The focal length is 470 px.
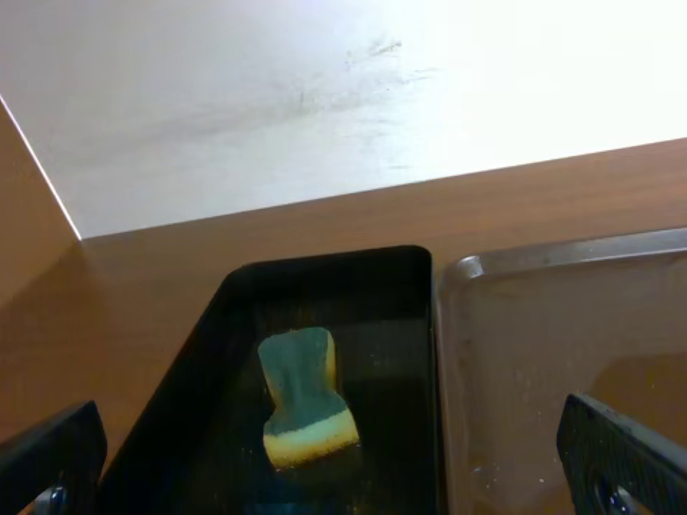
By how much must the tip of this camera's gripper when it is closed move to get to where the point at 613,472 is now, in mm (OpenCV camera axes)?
(47, 2, -18)

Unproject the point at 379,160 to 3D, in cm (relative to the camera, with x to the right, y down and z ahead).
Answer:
(4.8, -12.7, 61.5)

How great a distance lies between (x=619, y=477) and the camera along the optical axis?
76 mm

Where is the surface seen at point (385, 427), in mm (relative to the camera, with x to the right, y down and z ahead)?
(27, 109, 299)

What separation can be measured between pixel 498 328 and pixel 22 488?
0.328m

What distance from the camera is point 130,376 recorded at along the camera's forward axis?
40.8cm

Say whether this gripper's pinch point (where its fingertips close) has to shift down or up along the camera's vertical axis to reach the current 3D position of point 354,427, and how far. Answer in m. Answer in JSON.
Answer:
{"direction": "down", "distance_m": 0.072}

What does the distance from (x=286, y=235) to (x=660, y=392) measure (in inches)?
16.28

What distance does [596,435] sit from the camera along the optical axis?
0.083m

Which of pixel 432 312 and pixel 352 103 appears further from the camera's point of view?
pixel 352 103

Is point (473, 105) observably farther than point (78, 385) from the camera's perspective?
Yes

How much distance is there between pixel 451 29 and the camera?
1.709 ft

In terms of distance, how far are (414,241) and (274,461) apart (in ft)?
0.904

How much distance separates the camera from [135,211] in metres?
0.711

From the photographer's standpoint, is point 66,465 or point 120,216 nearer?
point 66,465

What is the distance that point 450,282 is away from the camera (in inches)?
15.83

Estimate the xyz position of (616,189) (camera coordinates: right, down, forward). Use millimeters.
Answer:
(285, -71, 488)

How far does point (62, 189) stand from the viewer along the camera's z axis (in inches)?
27.87

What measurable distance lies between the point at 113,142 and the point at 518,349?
60.2 cm

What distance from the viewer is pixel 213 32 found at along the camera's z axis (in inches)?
21.96

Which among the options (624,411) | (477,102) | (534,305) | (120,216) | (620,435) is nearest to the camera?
(620,435)

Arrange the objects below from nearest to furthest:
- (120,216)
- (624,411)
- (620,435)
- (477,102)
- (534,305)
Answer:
(620,435)
(624,411)
(534,305)
(477,102)
(120,216)

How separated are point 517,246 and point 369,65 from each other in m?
0.280

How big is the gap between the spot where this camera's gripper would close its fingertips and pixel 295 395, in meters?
0.223

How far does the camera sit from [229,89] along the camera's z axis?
1.943 ft

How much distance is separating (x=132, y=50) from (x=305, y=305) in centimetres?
41.4

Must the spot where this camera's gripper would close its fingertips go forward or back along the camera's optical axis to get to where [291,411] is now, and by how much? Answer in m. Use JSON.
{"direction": "forward", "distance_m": 0.207}
